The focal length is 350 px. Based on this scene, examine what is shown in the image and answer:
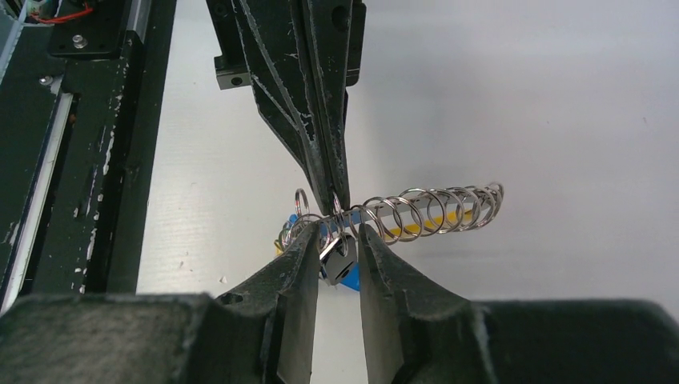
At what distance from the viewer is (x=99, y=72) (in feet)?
1.19

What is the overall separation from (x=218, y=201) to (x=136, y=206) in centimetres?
7.9

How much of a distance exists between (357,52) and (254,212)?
0.597ft

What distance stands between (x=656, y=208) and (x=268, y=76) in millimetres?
392

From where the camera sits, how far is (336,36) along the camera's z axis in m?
0.14

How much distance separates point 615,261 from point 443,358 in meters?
0.37

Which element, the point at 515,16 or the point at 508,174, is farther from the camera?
the point at 515,16

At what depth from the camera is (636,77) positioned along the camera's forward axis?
1.323 feet

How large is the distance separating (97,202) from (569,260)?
0.43 metres

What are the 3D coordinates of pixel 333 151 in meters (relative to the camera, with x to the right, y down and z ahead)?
(-0.004, -0.018, 0.148)

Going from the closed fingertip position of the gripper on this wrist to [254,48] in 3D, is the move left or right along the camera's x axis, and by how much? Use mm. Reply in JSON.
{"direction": "left", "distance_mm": 39}

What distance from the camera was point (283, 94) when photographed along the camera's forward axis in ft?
0.47

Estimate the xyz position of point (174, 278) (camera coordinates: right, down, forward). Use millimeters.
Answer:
(-140, 72, 287)

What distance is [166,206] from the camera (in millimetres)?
311

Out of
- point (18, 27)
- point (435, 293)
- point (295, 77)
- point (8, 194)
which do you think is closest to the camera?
point (435, 293)

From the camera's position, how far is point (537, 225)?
0.32 metres

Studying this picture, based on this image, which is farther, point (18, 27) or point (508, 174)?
point (18, 27)

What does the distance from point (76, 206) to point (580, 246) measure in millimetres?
460

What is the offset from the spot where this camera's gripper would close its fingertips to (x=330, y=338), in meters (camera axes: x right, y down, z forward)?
(-0.008, 0.100, 0.125)

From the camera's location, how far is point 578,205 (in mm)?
334

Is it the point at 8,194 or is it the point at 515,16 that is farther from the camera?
the point at 515,16

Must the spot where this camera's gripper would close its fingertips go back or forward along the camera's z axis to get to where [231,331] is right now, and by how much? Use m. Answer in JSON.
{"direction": "back", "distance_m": 0.112}

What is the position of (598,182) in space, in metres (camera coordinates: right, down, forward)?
(0.259, -0.010, 0.344)

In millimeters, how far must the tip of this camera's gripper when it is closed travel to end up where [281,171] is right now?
193

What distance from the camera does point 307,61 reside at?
0.14 meters

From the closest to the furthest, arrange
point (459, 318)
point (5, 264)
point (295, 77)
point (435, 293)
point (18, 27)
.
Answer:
point (459, 318)
point (435, 293)
point (295, 77)
point (5, 264)
point (18, 27)

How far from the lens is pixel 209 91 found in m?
0.36
